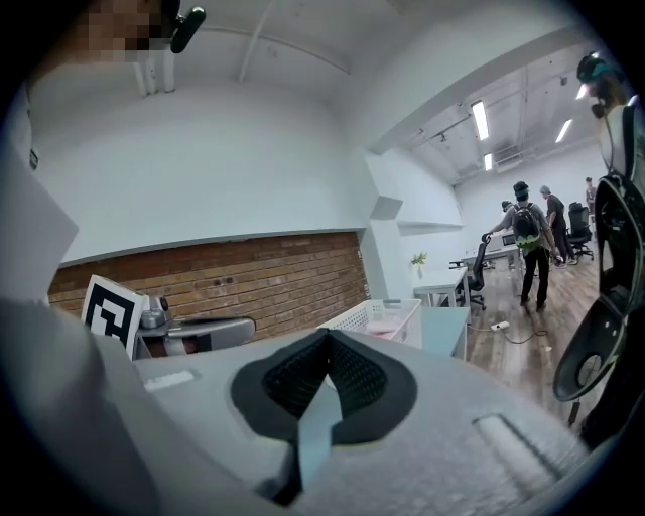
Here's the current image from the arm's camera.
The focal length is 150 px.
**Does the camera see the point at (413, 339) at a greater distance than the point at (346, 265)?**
No

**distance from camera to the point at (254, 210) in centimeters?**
81.3

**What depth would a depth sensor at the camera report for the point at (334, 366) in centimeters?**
9.2

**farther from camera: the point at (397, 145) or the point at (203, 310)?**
point at (397, 145)

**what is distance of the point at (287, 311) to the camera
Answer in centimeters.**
93.0

